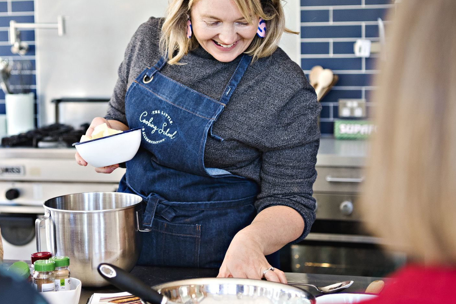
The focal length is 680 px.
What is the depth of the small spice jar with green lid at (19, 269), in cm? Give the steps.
Edges: (9, 264), (31, 275)
Real span across the view ≈ 5.3 cm
Apparent span = sqrt((31 - 9)^2 + (275 - 264)^2) = 25 px
Depth = focal length * real span / apparent span = 680 * 5.3 / 25 = 144.2 cm
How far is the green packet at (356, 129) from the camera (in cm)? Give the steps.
Edges: (333, 128), (373, 129)
Real span across the view ≈ 18.9 cm
Apparent span = sqrt((373 - 333)^2 + (129 - 128)^2) = 40 px
Depth = focal length * real span / apparent span = 680 * 18.9 / 40 = 321.3 cm
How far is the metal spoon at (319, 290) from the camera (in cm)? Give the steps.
Edges: (288, 283), (354, 281)
Real span across the view ≈ 13.8 cm
Apparent span = sqrt((354 - 288)^2 + (283 - 281)^2) = 66 px
Depth = focal length * real span / apparent span = 680 * 13.8 / 66 = 142.2 cm
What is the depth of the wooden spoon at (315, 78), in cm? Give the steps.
Edges: (319, 65), (312, 86)
Real span across the view ≈ 11.0 cm
Apparent span = sqrt((319 - 312)^2 + (86 - 65)^2) = 22 px
Depth = focal length * real span / apparent span = 680 * 11.0 / 22 = 340.0 cm
